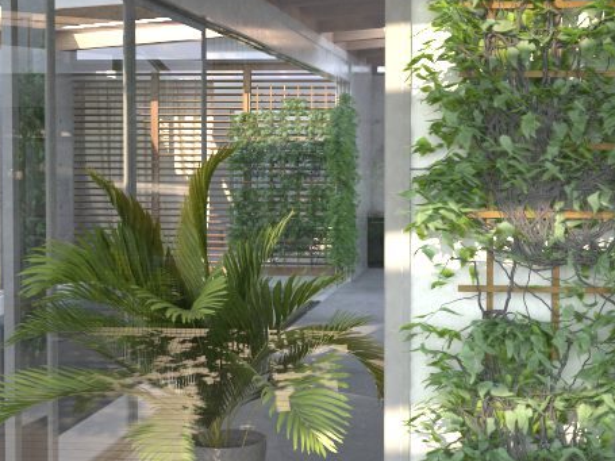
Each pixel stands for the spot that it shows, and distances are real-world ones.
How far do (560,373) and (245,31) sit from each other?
1460mm

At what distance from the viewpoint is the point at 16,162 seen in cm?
400

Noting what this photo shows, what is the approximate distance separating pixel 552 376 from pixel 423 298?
0.48 metres

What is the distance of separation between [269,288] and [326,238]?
0.25 m

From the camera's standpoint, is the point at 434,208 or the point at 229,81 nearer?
the point at 434,208

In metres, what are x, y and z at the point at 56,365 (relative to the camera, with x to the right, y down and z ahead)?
(-0.82, 0.44, 4.02)

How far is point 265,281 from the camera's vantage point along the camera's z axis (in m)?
3.88

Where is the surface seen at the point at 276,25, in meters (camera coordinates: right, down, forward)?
(-0.10, -0.66, 3.83)

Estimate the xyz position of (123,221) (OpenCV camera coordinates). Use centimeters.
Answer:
(-59, -3, 395)

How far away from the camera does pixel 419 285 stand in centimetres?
378

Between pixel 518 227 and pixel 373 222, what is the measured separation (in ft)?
1.60

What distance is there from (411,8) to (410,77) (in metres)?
0.22

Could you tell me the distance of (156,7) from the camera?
12.8 ft

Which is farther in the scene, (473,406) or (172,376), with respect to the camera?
(172,376)

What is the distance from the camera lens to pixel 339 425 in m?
3.87

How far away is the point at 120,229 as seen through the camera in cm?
395

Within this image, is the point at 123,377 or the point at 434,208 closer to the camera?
the point at 434,208

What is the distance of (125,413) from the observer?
3.99 metres

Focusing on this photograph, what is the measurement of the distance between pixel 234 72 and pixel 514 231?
1055 millimetres

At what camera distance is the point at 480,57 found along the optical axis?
358 cm

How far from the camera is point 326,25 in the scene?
12.5 feet
